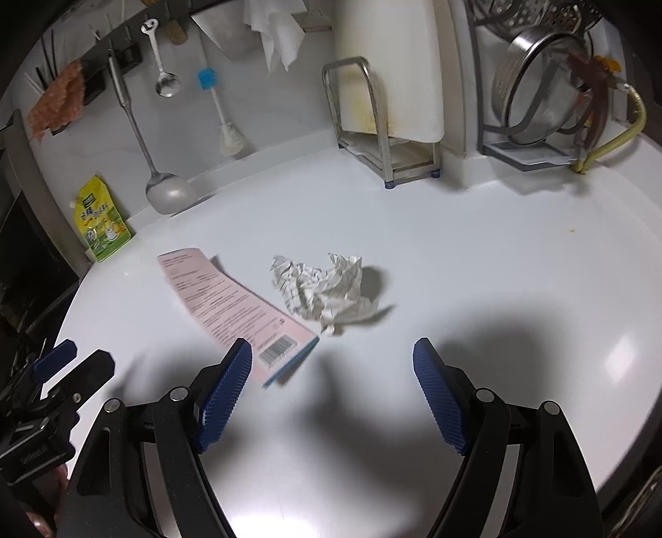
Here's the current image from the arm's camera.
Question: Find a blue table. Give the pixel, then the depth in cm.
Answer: This image doesn't seem to have a blue table in it.

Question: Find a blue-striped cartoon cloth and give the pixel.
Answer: I'd need a view that shows the blue-striped cartoon cloth, and this one doesn't.

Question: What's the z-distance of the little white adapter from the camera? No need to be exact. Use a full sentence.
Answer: I can't answer that: there isn't a little white adapter in the photo.

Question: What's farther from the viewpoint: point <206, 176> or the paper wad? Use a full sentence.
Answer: Comparing how far point <206, 176> and the paper wad are from the camera, the farther is point <206, 176>.

